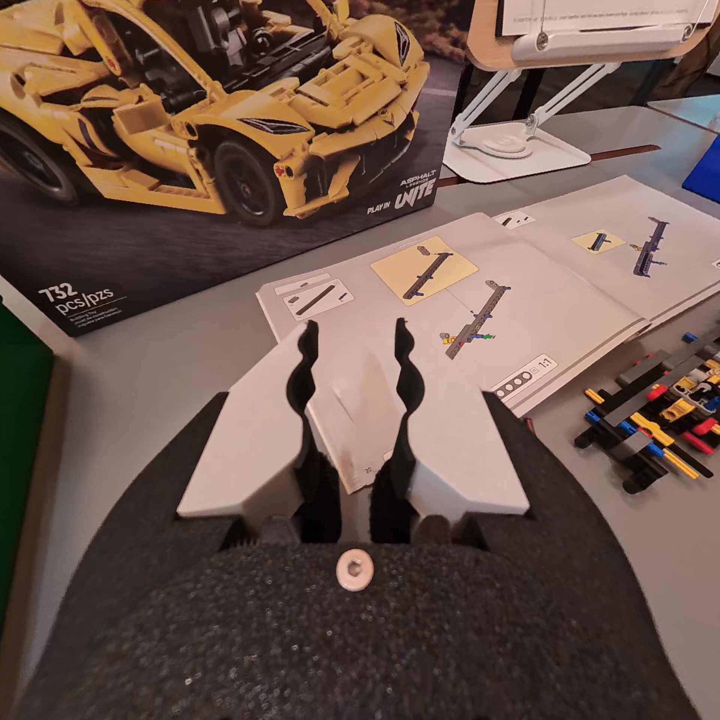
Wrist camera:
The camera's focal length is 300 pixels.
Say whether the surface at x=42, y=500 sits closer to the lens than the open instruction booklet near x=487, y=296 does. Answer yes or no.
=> yes
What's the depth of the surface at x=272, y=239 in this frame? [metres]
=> The camera is 0.275 m from the surface at x=272, y=239.
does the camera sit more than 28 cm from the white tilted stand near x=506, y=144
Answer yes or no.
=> yes
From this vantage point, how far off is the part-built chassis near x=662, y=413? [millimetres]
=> Its depth is about 198 mm.
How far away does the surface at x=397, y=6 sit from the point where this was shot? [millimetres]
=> I'd say 210 mm.
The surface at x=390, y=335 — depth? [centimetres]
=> 24.6 cm, roughly.
